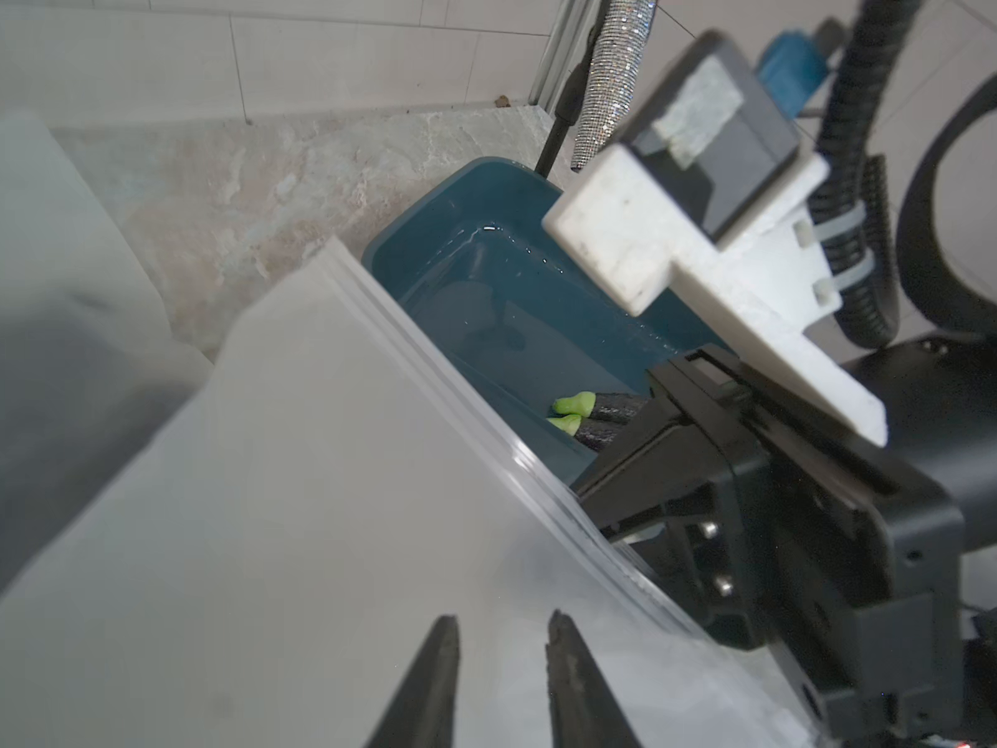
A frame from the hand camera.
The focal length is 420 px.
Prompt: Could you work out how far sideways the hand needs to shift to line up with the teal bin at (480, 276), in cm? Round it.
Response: Left by 3 centimetres

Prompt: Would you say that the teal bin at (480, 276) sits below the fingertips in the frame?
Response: No

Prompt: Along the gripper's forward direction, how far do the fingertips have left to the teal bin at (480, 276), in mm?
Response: Around 350 millimetres

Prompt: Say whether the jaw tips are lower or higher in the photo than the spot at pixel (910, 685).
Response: Higher

